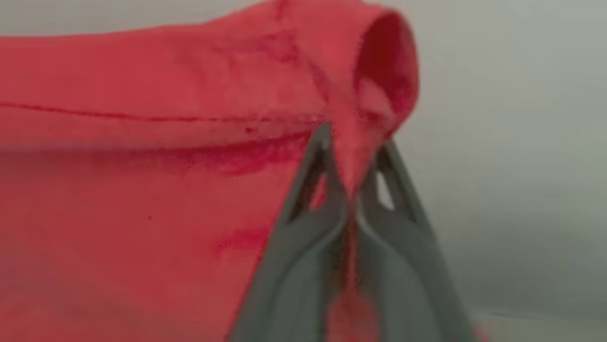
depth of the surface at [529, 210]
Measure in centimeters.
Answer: about 37.1 centimeters
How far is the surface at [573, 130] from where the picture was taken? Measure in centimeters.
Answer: about 31.1 centimeters
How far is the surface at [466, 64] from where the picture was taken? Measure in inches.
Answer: about 11.6 inches
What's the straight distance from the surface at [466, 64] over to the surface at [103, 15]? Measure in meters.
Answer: about 0.209 meters
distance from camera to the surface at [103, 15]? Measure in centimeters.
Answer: about 31.8 centimeters
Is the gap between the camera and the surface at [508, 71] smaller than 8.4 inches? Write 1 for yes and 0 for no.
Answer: 0
